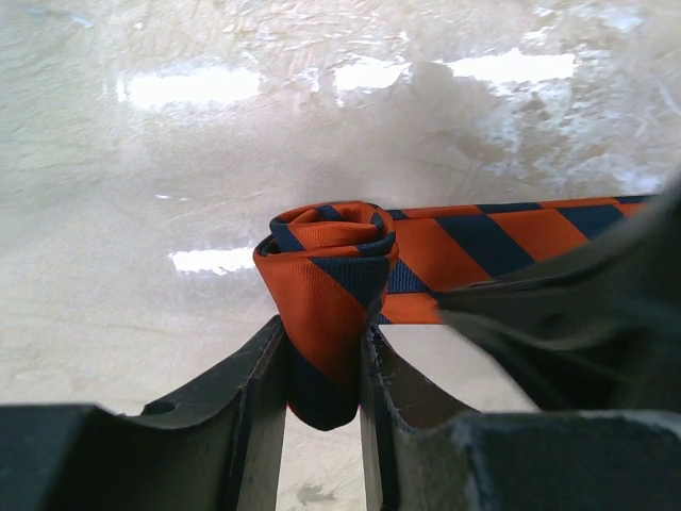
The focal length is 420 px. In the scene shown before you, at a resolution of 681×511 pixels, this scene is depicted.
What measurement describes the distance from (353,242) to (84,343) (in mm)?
163

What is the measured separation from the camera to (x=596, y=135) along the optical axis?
18.4 centimetres

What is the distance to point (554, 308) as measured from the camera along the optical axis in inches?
4.37

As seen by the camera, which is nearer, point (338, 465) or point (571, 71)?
point (571, 71)

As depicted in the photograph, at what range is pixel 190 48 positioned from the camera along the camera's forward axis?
6.64 inches

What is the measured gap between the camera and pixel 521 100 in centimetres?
17.9

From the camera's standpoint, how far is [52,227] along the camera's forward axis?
0.189 m

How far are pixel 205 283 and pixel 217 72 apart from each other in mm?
95

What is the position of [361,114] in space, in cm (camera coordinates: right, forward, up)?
(0.6, 17.8, 6.2)

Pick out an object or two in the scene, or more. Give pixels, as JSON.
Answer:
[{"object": "striped tie", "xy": [341, 266]}]

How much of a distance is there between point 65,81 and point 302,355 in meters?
0.154

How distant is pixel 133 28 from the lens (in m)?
0.166

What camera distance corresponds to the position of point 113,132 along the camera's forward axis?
0.178 metres

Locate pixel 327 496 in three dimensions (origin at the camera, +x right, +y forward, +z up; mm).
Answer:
(-12, 243, -140)

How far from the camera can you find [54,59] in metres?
0.168

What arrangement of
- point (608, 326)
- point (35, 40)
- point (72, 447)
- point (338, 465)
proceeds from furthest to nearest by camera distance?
point (338, 465) → point (35, 40) → point (608, 326) → point (72, 447)

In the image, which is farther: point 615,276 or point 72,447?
point 615,276

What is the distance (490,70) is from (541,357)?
0.389 ft
